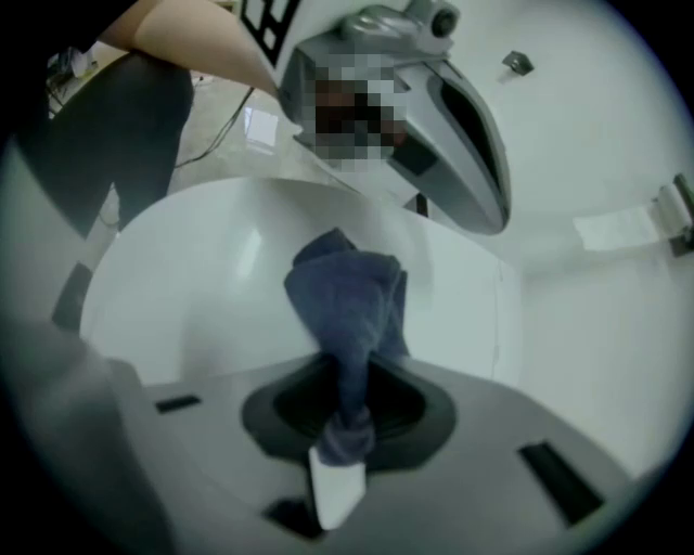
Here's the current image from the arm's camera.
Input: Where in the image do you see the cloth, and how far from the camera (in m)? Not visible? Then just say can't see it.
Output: x=350, y=304, 0.104 m
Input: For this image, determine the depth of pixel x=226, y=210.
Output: Pixel x=226, y=210 has a depth from the camera of 0.095 m.
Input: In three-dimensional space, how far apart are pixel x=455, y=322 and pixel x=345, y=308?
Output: distance from pixel x=455, y=322 to pixel x=345, y=308 is roughly 0.152 m
